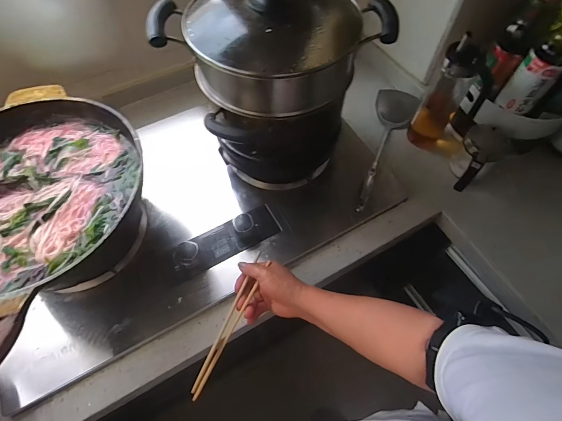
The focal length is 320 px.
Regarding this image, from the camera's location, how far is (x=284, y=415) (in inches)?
43.52

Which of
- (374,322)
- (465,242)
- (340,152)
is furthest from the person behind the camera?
(340,152)

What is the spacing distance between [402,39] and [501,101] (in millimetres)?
260

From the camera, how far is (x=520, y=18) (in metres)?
0.522

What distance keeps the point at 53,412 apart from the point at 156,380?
0.470ft

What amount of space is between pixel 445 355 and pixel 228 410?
990mm

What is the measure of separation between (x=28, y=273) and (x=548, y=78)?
0.815 meters

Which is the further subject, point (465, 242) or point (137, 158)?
point (465, 242)

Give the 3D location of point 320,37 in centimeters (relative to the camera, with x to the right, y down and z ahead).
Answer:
(5.9, -25.2, 47.1)

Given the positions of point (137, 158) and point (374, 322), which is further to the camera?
point (137, 158)

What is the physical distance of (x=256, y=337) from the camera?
116.6 cm

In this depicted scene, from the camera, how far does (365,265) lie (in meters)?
1.078

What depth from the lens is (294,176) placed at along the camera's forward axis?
0.609 m

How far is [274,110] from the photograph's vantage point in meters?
0.501

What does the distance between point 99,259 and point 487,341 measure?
517 mm

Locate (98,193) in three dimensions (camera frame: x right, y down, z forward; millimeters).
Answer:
(-268, -25, 485)

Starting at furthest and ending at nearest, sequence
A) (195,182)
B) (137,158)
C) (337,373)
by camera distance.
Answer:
1. (337,373)
2. (195,182)
3. (137,158)

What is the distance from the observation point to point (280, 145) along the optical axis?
531 millimetres

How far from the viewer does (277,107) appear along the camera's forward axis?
1.638ft

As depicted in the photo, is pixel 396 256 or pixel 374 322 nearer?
pixel 374 322

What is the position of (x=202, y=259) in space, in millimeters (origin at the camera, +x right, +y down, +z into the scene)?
(-139, 87, 581)

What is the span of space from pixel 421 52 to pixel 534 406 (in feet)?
2.245

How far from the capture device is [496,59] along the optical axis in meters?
0.549
